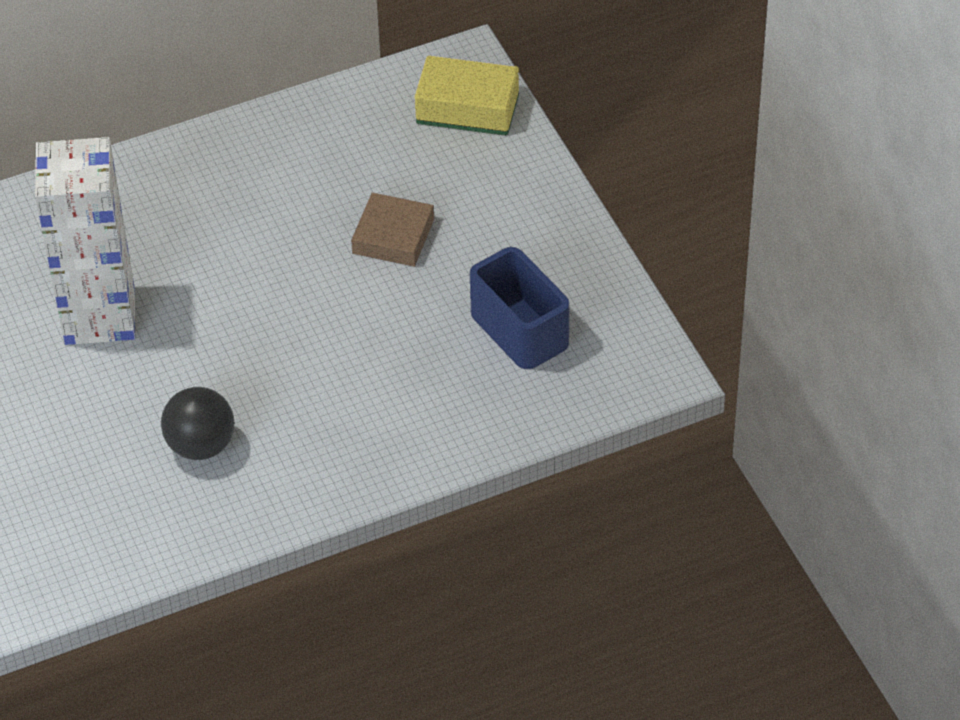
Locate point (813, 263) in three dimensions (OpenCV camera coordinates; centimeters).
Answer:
(37.9, -11.0, 332.1)

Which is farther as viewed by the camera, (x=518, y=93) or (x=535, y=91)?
(x=535, y=91)

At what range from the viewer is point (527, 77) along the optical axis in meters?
4.267

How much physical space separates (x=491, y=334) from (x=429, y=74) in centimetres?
31.9

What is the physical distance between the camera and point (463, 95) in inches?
113.93

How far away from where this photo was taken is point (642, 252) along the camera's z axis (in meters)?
4.045

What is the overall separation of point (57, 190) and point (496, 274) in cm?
42.5

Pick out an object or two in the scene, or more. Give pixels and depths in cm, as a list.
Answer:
- ball (197,423): 261.0 cm

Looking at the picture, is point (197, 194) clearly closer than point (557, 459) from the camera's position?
No

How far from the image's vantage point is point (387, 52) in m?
4.305

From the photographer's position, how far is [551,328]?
2.694 m

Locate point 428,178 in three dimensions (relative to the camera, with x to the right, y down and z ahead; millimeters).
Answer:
(-51, -178, 2877)

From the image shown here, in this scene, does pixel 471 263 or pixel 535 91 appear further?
pixel 535 91

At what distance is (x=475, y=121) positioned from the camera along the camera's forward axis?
290.4 cm

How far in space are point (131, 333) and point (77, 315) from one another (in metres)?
0.056

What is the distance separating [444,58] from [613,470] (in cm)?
100.5

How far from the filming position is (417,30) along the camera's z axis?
4.334m

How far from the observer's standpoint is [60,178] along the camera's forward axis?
260.3 cm
